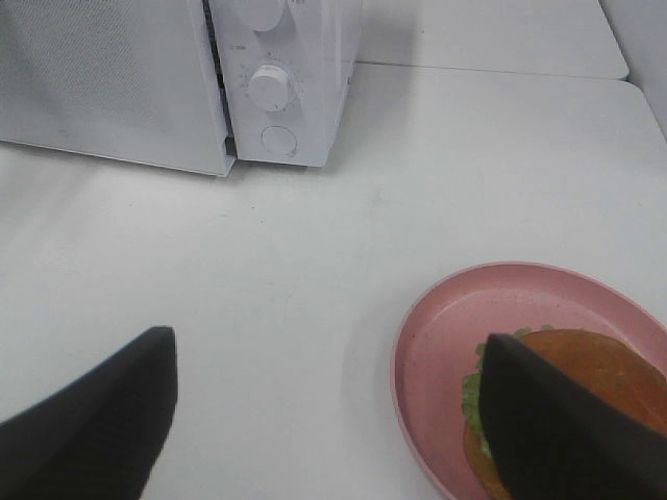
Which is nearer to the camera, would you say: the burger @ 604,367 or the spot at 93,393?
The spot at 93,393 is nearer the lens.
